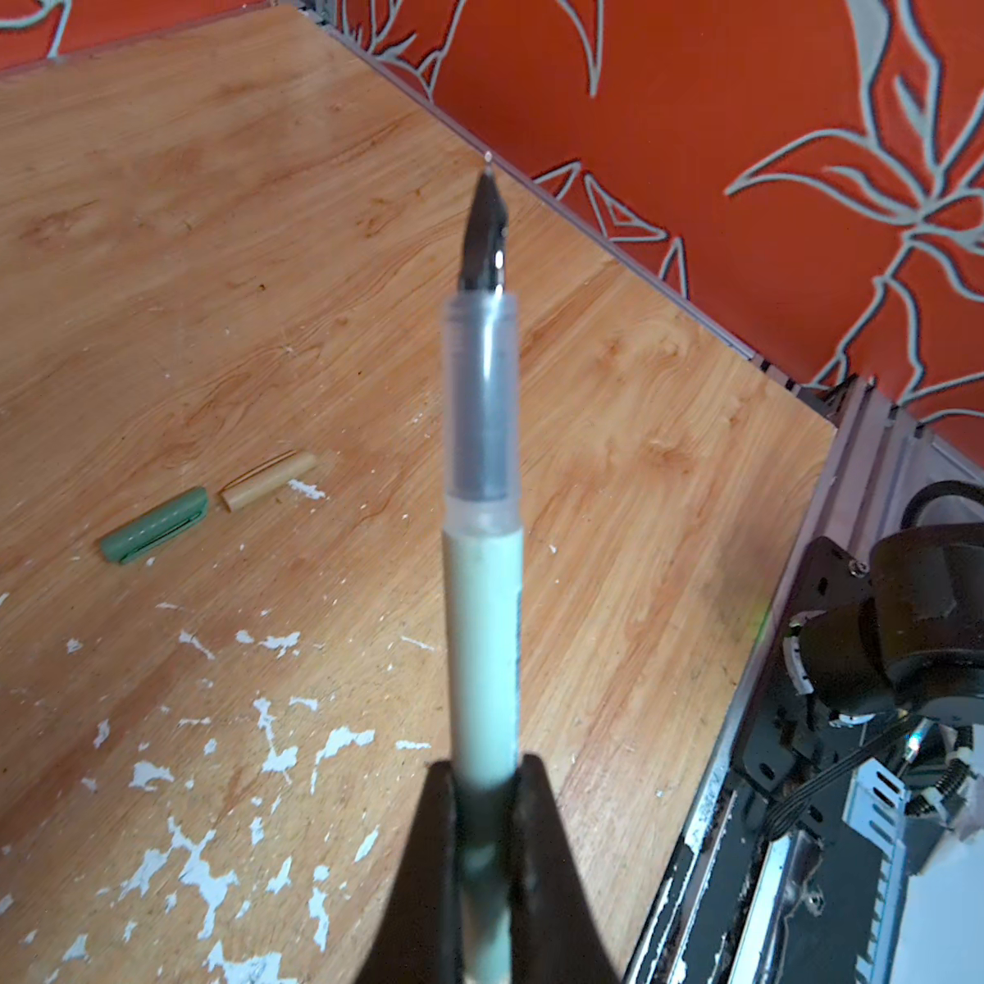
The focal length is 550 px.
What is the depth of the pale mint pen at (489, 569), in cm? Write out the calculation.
Real size ≈ 1.2 cm
Opposite edges: (444, 570), (522, 569)
Size in pixels = √((522 - 444)² + (570 - 569)²) = 78 px
Depth = focal length × real size / size in pixels = 550 × 1.2 / 78 = 8.5 cm
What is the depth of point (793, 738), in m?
0.35
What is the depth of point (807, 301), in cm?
55.3
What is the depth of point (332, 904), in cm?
25.8
